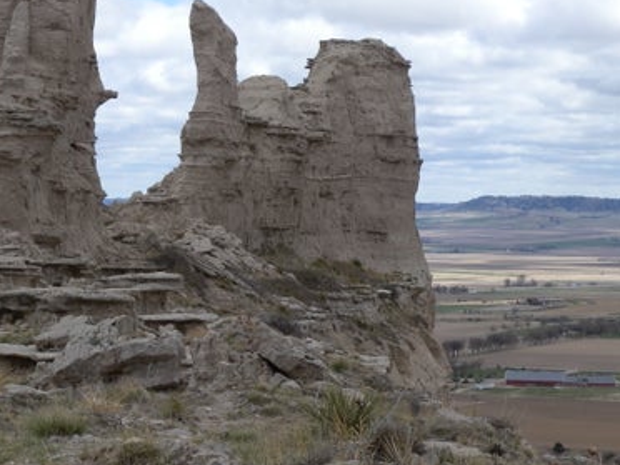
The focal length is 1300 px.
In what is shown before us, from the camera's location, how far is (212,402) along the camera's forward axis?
13695 millimetres

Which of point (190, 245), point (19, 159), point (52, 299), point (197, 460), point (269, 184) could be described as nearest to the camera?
point (197, 460)

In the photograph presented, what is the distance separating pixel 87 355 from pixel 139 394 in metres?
1.18

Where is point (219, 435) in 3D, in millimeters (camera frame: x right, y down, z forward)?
(-811, 1820, 11554)

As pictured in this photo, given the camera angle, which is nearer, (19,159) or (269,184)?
(19,159)

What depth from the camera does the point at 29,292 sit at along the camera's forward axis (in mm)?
21566

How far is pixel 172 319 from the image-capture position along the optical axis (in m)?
21.0

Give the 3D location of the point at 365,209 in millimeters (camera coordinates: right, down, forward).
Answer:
(1977, -825, 46660)

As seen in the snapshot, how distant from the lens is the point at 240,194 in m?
41.3

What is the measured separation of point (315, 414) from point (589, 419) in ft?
151

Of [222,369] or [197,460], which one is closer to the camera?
[197,460]

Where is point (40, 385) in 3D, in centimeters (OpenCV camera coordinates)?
(-299, 170, 1424)

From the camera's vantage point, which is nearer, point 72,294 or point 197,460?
point 197,460

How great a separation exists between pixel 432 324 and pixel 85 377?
32.1 m

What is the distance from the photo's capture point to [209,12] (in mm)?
40104

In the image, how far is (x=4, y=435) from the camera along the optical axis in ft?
37.2

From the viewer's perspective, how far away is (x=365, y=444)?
9837mm

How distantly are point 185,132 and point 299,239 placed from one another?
6.61 meters

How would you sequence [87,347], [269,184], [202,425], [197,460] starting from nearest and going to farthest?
[197,460], [202,425], [87,347], [269,184]

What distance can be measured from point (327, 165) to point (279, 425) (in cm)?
3332

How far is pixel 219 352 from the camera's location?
15.4m

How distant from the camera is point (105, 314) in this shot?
21.6 meters

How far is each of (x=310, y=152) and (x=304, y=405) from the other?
3194cm
